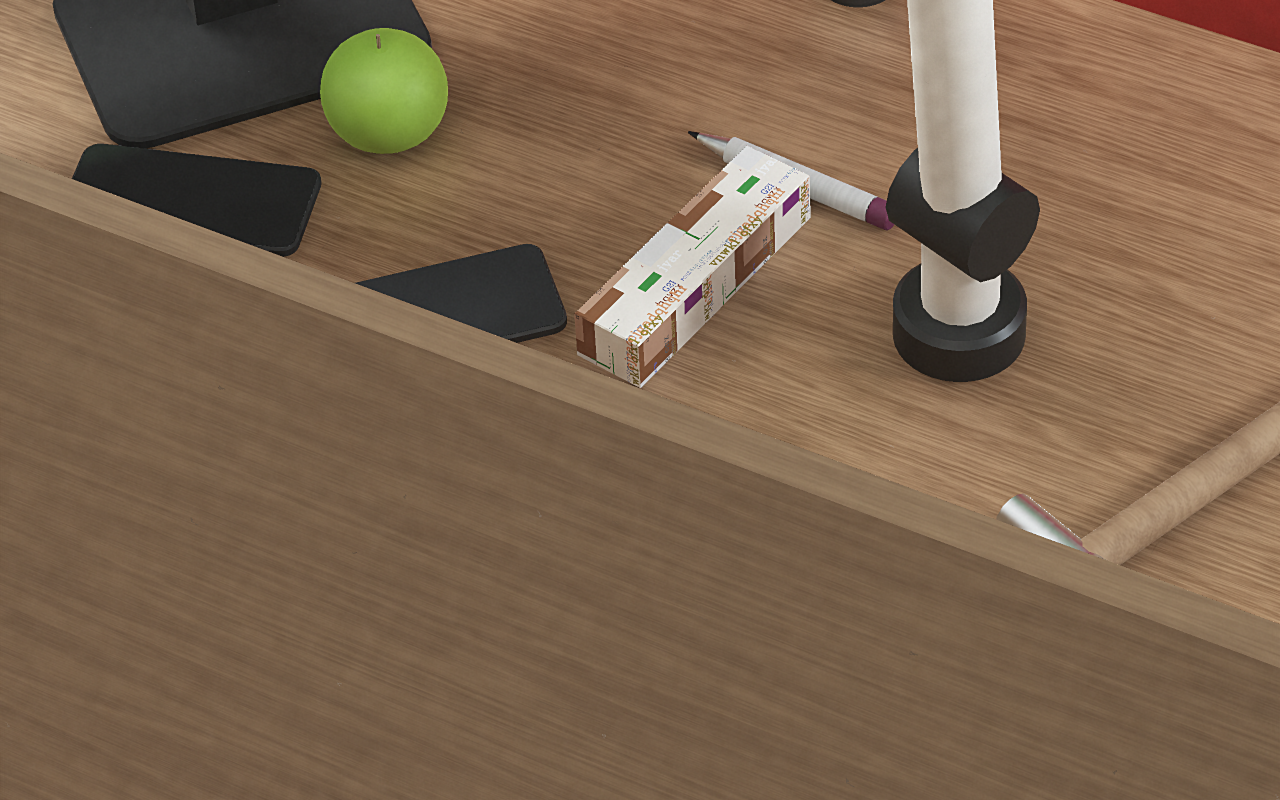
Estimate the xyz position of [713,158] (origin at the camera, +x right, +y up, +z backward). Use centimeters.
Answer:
(4.6, 15.2, -255.3)

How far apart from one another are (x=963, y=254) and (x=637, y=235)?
26.1 centimetres

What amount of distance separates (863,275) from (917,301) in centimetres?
7.3

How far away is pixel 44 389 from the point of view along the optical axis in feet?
6.02

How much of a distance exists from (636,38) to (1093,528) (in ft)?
1.66

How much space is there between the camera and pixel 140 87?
8.541ft

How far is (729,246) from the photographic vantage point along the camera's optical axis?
2.45 m

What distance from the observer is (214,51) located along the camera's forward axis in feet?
8.61

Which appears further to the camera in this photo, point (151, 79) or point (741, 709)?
point (151, 79)

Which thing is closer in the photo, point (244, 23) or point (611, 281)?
point (611, 281)

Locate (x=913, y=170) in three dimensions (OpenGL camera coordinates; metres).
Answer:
(0.159, 0.133, -2.346)

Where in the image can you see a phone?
(210,191)

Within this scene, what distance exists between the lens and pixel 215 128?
8.482 ft

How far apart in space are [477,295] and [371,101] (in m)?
0.15

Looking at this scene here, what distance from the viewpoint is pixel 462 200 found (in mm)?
2536

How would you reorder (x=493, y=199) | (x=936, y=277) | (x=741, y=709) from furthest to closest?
(x=493, y=199)
(x=936, y=277)
(x=741, y=709)

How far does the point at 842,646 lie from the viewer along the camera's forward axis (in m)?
1.67

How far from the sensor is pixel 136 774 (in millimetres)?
2039
